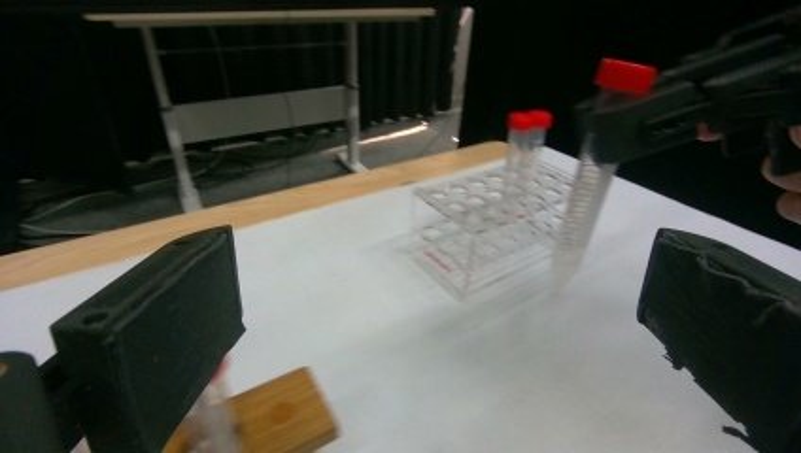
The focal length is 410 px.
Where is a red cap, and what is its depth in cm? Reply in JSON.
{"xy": [622, 76], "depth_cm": 16.9}
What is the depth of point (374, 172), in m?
0.608
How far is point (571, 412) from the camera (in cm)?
26.6
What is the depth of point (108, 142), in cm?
138.2
